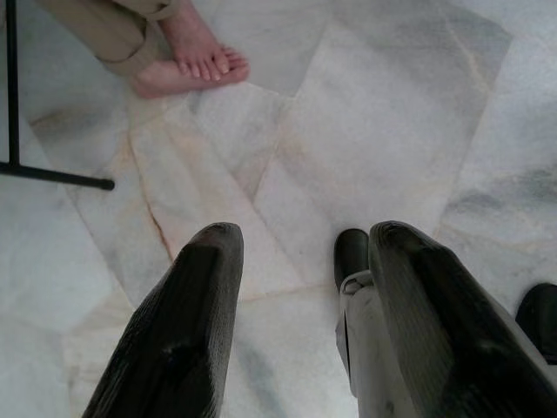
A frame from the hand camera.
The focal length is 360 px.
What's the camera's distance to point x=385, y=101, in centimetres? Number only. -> 66.8
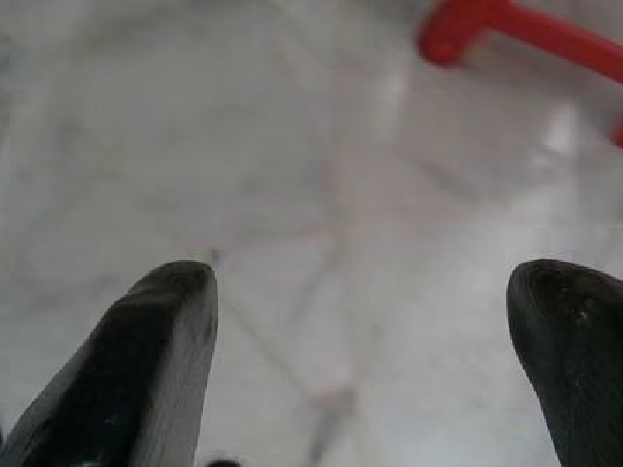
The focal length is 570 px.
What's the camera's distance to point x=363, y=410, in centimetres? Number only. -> 65.8
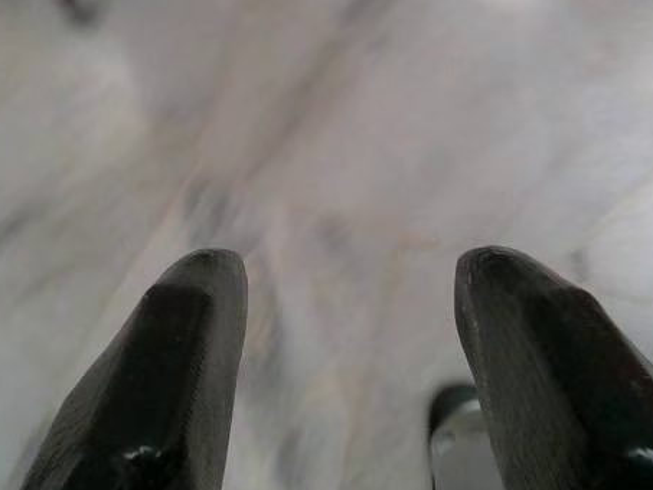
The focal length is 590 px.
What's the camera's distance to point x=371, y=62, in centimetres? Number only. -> 68.4
